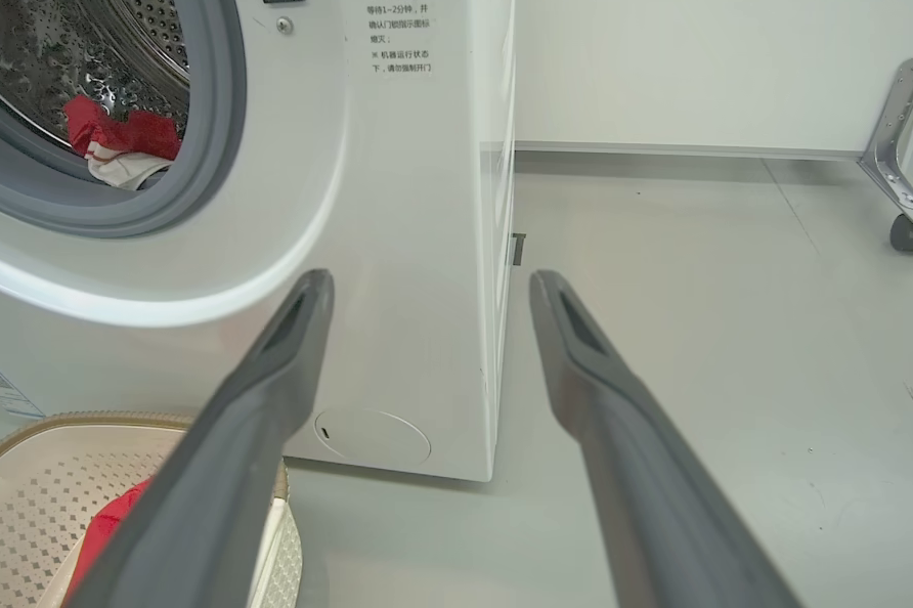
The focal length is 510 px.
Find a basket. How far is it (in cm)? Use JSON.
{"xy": [77, 458], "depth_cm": 44.2}
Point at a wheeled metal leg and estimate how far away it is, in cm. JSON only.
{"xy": [909, 237], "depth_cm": 67.3}
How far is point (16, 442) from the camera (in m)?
0.417
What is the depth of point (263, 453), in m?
0.070
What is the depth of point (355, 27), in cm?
22.0
